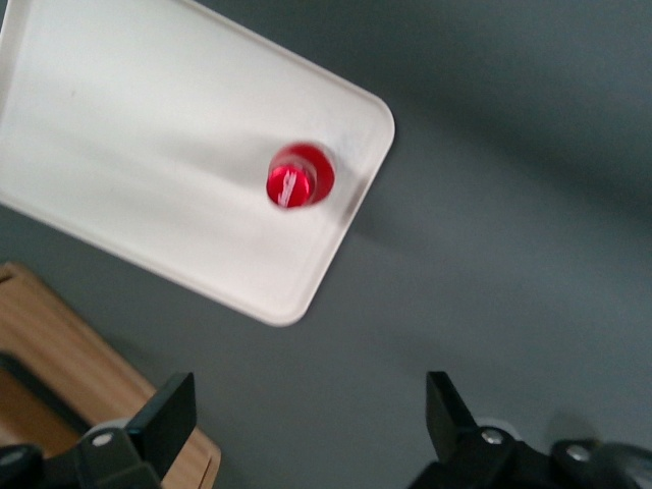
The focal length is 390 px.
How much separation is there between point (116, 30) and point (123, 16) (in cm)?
1.4

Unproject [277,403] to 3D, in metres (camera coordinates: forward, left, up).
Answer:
(0.487, 0.066, -0.198)

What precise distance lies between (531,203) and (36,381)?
503mm

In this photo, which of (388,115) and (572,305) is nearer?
(388,115)

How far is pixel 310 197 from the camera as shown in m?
0.239

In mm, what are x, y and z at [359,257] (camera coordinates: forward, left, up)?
(437, -31, -14)

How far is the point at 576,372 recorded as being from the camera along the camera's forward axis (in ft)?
1.558

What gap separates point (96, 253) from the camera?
1.435ft

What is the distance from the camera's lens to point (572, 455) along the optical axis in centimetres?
8.7

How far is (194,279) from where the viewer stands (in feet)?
1.455

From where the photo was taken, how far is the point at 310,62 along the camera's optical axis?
1.259 ft

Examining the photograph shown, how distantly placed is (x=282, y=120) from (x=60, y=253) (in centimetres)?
29.2

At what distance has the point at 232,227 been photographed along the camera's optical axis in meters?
0.428

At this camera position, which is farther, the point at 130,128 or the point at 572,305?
the point at 572,305

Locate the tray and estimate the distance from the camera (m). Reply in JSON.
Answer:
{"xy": [154, 152], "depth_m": 0.407}

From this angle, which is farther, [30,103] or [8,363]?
[30,103]

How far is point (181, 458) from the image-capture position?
44.8 centimetres
